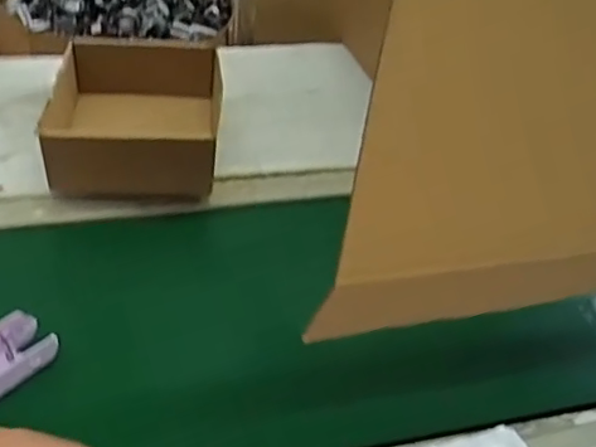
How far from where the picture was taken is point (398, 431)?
765 millimetres

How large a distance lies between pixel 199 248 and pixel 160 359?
0.139 metres

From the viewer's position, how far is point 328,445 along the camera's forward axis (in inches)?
30.89

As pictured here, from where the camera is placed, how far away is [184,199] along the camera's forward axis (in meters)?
0.733

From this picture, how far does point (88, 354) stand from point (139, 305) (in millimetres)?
81

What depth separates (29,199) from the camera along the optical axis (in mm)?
699

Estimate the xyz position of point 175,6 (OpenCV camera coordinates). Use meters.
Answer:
(-0.283, -0.497, 1.611)

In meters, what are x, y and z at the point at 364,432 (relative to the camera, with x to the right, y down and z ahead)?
(0.073, 0.231, 0.777)

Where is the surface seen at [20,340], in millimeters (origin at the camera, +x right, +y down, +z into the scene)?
(-228, 96, 564)

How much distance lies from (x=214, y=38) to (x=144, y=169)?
95.2 centimetres

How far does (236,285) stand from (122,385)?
7.02 inches

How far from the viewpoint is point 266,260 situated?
0.777m

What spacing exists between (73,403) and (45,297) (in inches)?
4.97

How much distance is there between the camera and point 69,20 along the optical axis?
1515 millimetres

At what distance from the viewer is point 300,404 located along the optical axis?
0.787m

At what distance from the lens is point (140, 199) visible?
722mm

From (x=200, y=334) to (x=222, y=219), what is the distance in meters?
0.137

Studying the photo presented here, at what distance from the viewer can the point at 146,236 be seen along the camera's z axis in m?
0.796
